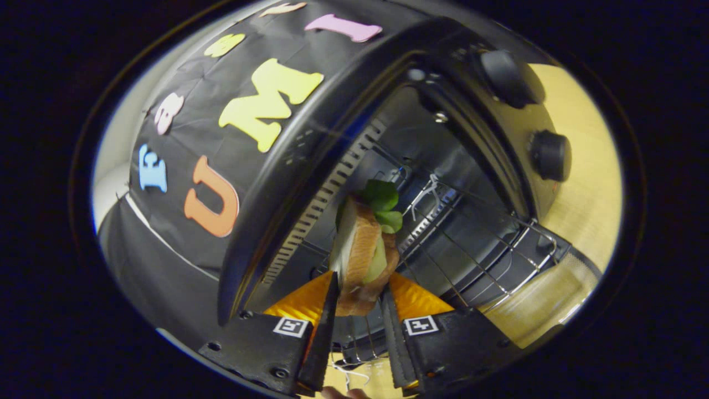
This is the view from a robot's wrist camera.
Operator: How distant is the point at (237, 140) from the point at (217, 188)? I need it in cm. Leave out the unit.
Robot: 22.5
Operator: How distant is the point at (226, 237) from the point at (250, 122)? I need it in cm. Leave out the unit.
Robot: 52.4
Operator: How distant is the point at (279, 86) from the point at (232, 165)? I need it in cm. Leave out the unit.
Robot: 36.2
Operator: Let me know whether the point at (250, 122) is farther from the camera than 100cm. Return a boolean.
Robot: False
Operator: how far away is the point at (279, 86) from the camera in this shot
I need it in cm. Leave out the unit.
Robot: 43.7
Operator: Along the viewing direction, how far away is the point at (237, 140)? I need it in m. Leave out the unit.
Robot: 0.497
